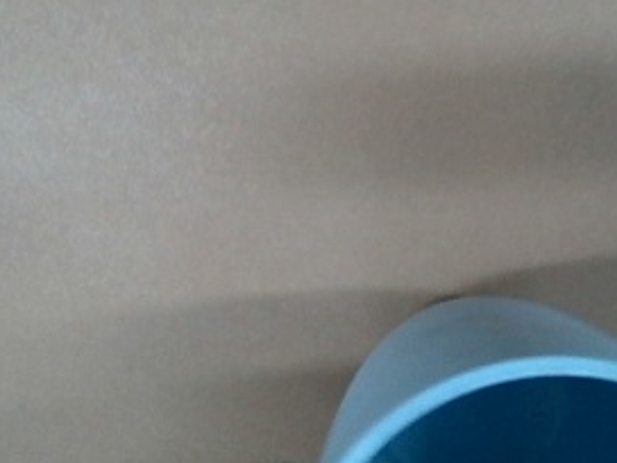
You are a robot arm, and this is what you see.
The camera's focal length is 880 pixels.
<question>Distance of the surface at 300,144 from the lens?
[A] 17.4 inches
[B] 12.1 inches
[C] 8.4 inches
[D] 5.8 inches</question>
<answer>[C]</answer>
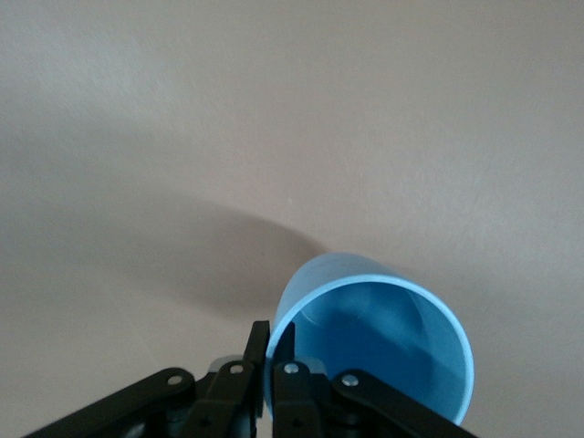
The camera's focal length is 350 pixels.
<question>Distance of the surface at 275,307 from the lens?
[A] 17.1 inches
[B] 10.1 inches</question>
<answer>[B]</answer>
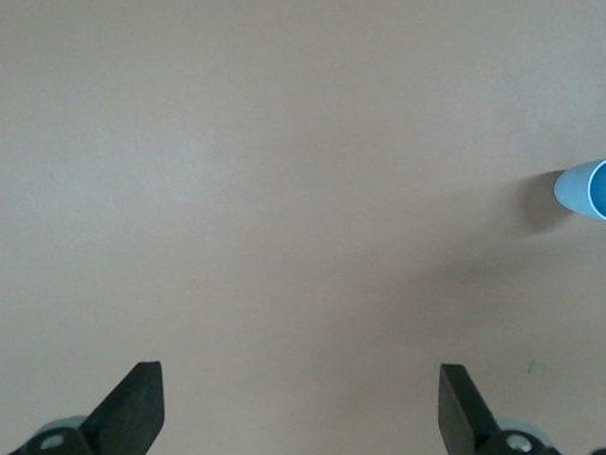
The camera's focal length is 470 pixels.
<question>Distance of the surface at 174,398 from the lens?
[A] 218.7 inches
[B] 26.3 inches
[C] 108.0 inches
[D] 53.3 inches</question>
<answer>[B]</answer>
